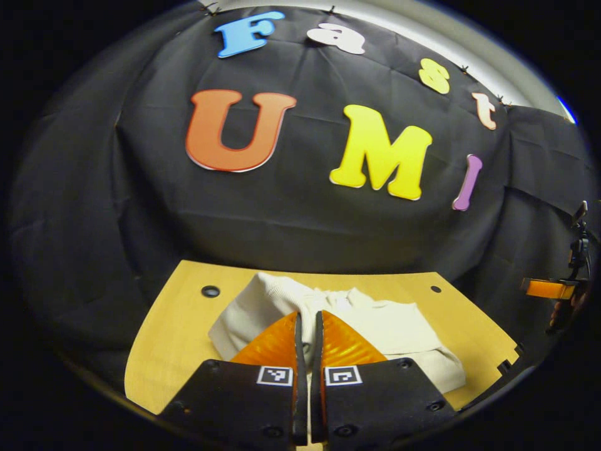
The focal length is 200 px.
Question: Which is the more faraway one, the surface at 303,252 or the surface at 359,337?
Answer: The surface at 303,252.

Question: Tell me how far into the scene the table at 176,338 sits, measured from the camera.
Answer: 28.6 centimetres.

Question: distance from camera to the surface at 432,124?
Answer: 51.7 centimetres.

Question: ok so the surface at 412,320 and the surface at 377,240, which one is further away from the camera in this shot
Answer: The surface at 377,240.

